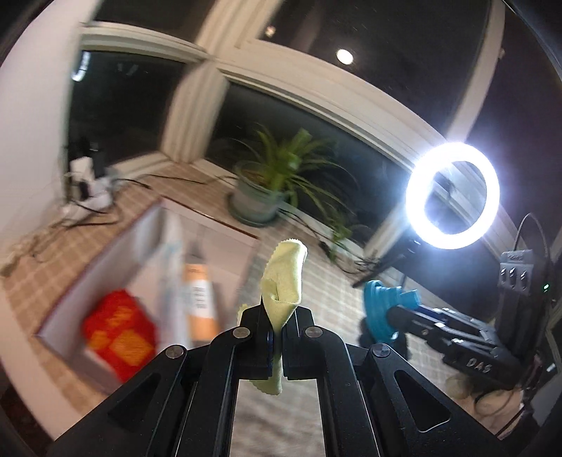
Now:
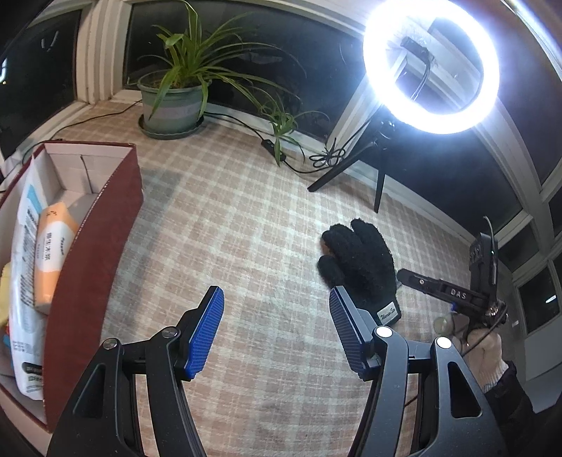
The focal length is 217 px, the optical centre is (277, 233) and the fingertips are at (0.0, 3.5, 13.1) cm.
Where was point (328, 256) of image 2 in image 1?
[365, 335]
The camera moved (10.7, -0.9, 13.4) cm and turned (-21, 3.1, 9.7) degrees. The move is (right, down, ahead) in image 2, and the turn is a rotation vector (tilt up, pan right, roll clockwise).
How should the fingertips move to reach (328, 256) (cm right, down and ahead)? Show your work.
In image 1: (365, 335)
Lens distortion: too large to triangulate
Depth by eye ≈ 31.8 cm
Right of the camera ≈ 7.7 cm
Down from the camera ≈ 3.4 cm
Offset = (right, down, depth) − fingertips = (7.7, 3.4, 31.8) − (0.0, 3.5, 13.1) = (7.7, -0.1, 18.7) cm
Would closing now pinch that exact spot? no
